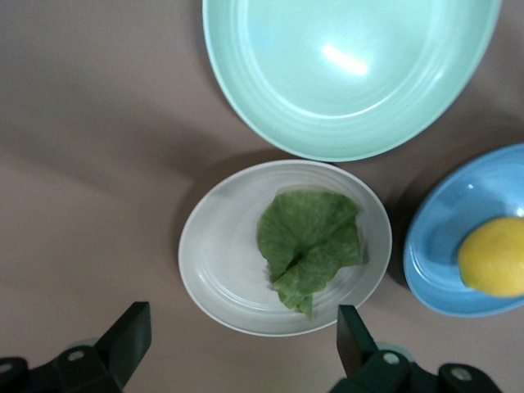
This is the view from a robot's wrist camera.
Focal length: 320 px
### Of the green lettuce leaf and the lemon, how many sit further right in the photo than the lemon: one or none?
None.

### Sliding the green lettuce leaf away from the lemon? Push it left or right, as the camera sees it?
Left.

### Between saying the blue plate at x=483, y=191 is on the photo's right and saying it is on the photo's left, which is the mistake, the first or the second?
The second.

